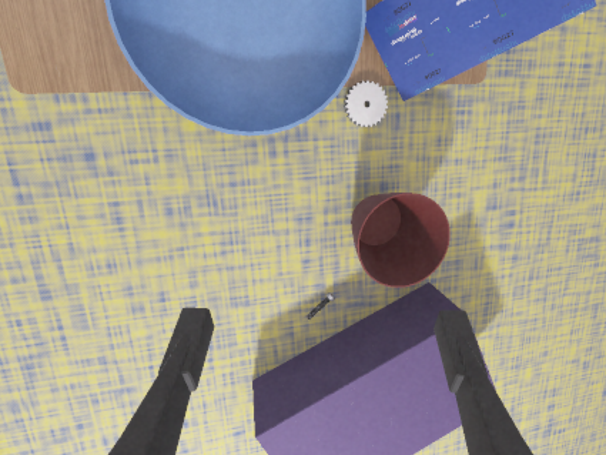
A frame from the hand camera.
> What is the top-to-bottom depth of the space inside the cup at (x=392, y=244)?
68 millimetres.
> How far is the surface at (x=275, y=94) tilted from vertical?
56 degrees.
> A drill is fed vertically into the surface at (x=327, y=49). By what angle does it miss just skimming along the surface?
49 degrees.
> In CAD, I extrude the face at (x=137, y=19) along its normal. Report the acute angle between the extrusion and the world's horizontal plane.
39 degrees.
